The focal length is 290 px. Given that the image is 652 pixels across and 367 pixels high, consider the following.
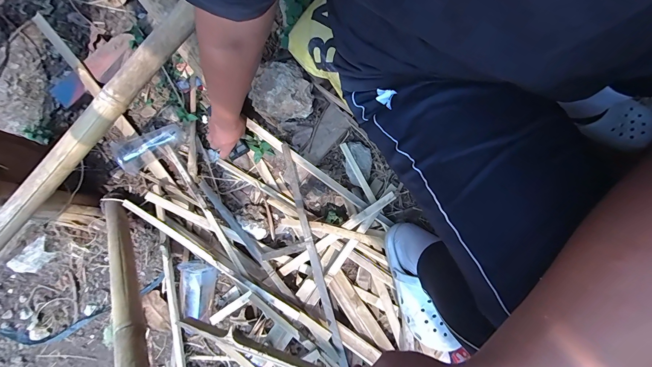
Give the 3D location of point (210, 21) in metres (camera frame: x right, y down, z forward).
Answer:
(-0.136, -0.190, 0.344)

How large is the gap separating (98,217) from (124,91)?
422mm

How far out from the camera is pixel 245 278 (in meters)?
0.655

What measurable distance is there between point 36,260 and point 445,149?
93.1cm

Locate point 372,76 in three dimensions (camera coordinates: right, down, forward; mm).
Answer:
(59, -138, 375)

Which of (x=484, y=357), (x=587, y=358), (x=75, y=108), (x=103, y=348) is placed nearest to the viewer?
(x=587, y=358)

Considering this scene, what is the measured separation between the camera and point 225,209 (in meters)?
0.726

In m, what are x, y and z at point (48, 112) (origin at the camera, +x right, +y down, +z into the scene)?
(-0.780, -0.198, 0.820)

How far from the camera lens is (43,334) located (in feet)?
2.300

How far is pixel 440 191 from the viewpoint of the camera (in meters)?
0.308

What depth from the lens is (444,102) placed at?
12.61 inches

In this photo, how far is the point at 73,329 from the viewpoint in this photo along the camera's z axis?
70.6cm

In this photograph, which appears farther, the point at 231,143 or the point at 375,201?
the point at 375,201

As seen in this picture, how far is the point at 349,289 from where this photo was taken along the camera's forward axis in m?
0.681

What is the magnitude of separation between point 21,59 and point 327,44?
955 mm

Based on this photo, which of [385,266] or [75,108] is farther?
[75,108]

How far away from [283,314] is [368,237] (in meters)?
0.260

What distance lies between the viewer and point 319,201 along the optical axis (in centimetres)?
75.9

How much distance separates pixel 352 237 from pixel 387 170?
0.208m

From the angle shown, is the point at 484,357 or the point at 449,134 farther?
the point at 449,134

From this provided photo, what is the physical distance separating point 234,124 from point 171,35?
185 mm

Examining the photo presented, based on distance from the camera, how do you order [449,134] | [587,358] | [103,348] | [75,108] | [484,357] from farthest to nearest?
[75,108] > [103,348] > [449,134] > [484,357] > [587,358]

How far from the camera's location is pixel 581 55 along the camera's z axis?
9.20 inches
